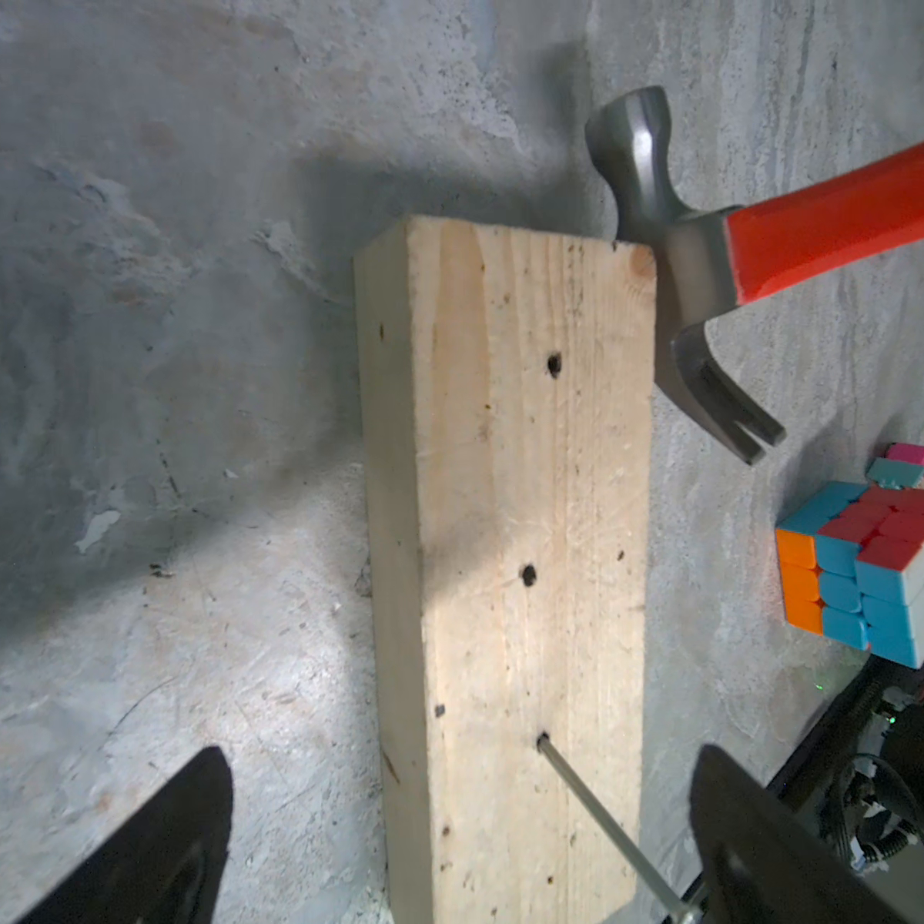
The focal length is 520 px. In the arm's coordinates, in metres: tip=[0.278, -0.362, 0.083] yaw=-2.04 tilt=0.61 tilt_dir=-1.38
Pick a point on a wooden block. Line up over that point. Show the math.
Wooden block: at (498, 480)
Going straight down, the gripper lands at: (345, 625)
Error right in the image ≈ 0.028 m
Error up in the image ≈ 0.044 m
Image right, in the arm's axes = (cos(yaw), sin(yaw)) = (cos(-2.04), sin(-2.04)) = (-0.452, -0.892)
Image up, in the arm's axes = (-sin(yaw), cos(yaw)) = (0.892, -0.452)
Move = error right * image right + error up * image up = 0.028 * (-0.452, -0.892) + 0.044 * (0.892, -0.452) = (0.027, -0.045) m
New position = tip + move = (0.278, -0.362) + (0.027, -0.045) = (0.305, -0.407) m
Length of the move = sqrt(0.027^2 + (-0.045)^2) = 0.052 m
Lined up already (within 0.02 m)? 0.052 >= 0.02, so no
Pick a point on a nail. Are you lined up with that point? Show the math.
Nail: at (602, 817)
Going straight down, the gripper lands at: (345, 625)
Error right in the image ≈ 0.049 m
Error up in the image ≈ -0.038 m
Image right, in the arm's axes = (cos(yaw), sin(yaw)) = (cos(-2.04), sin(-2.04)) = (-0.452, -0.892)
Image up, in the arm's axes = (-sin(yaw), cos(yaw)) = (0.892, -0.452)
Move = error right * image right + error up * image up = 0.049 * (-0.452, -0.892) + (-0.038) * (0.892, -0.452) = (-0.056, -0.027) m
New position = tip + move = (0.278, -0.362) + (-0.056, -0.027) = (0.222, -0.389) m
Length of the move = sqrt((-0.056)^2 + (-0.027)^2) = 0.062 m
Lined up (within 0.02 m)? 0.062 >= 0.02, so no
